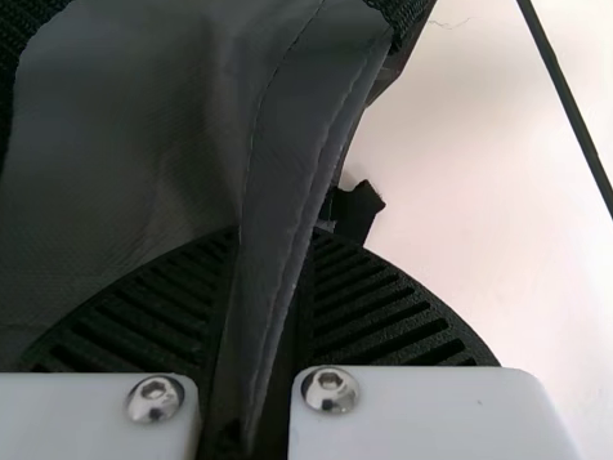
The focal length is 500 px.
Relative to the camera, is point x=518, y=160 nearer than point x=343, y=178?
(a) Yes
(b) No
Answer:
b
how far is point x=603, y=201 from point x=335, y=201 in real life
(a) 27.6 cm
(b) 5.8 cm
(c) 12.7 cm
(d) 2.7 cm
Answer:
a
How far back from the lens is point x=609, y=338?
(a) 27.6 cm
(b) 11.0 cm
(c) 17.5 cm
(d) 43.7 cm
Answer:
d
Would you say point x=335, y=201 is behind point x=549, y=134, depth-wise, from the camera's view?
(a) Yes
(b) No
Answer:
b
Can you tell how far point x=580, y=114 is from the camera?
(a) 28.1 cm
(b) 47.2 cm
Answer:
b
